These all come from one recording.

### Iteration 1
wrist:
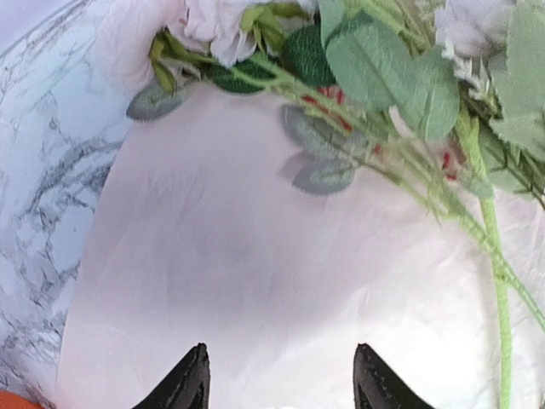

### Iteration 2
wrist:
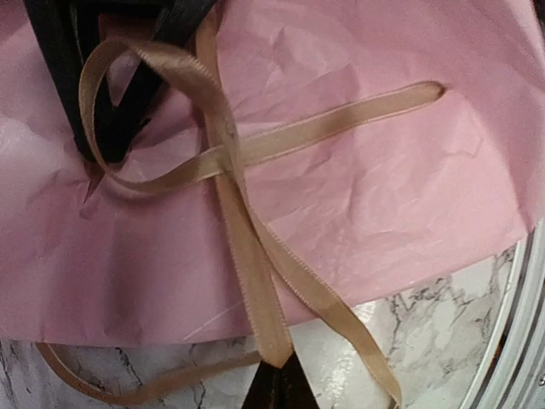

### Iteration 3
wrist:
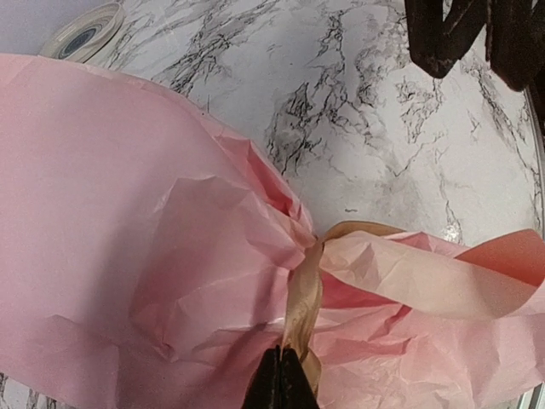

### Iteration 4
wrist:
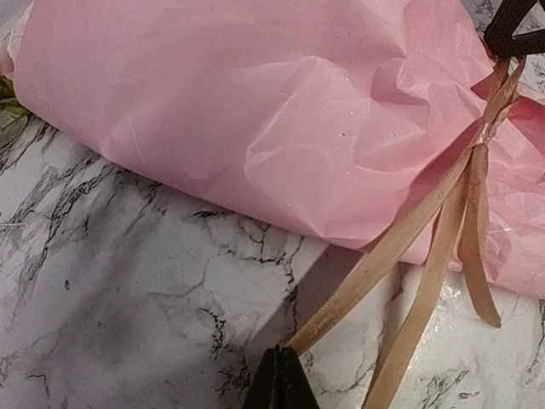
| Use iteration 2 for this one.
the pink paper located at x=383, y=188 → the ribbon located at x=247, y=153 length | 2.0 in |
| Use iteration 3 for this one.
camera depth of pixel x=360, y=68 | 9.0 in |
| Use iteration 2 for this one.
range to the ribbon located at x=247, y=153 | 4.0 in |
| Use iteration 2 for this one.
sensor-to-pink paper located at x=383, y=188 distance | 3.7 in |
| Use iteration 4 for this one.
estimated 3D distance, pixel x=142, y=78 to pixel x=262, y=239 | 3.1 in |
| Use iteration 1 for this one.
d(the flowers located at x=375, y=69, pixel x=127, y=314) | 7.2 in |
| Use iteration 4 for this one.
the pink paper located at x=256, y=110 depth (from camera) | 3.4 in |
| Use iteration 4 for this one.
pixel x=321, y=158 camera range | 3.6 in |
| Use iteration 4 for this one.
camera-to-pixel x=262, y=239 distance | 4.7 in |
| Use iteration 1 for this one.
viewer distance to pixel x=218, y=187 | 6.0 in |
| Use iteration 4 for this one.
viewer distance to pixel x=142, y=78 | 3.3 in |
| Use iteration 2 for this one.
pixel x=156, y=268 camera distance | 4.1 in |
